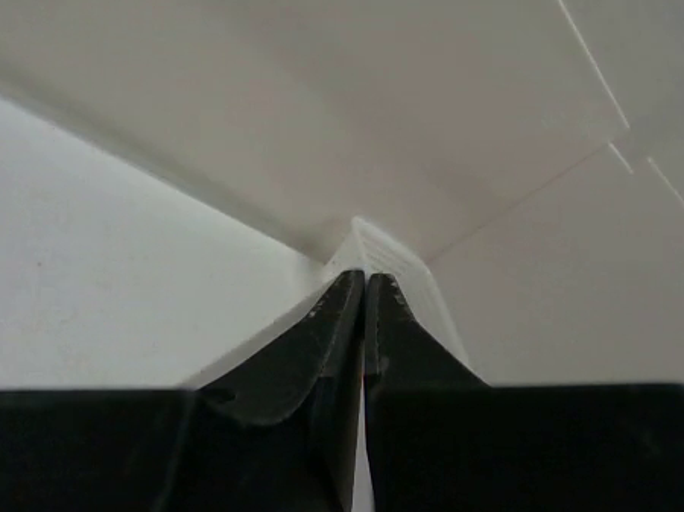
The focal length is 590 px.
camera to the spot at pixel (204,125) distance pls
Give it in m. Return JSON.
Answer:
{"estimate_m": 0.772}
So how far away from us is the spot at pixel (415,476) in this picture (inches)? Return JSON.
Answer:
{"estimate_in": 1.2}
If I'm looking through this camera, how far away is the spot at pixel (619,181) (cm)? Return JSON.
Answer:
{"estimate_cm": 95.5}
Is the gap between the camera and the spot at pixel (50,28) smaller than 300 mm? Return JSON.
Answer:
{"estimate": false}
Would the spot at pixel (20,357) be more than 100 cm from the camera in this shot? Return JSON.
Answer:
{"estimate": false}
